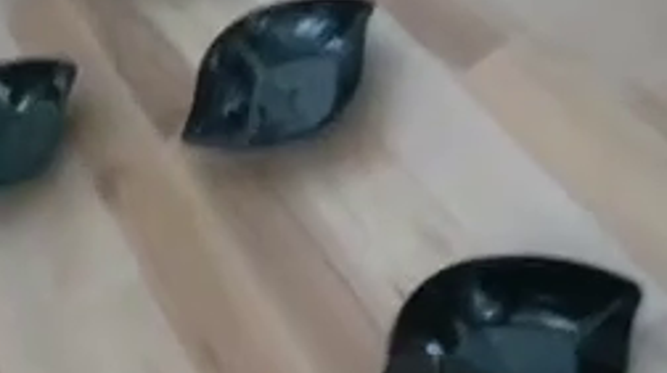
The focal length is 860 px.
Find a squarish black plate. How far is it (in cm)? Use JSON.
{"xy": [528, 316], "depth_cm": 32.1}
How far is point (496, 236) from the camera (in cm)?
36.4
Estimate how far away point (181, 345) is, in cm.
39.2
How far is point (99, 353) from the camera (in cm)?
40.4
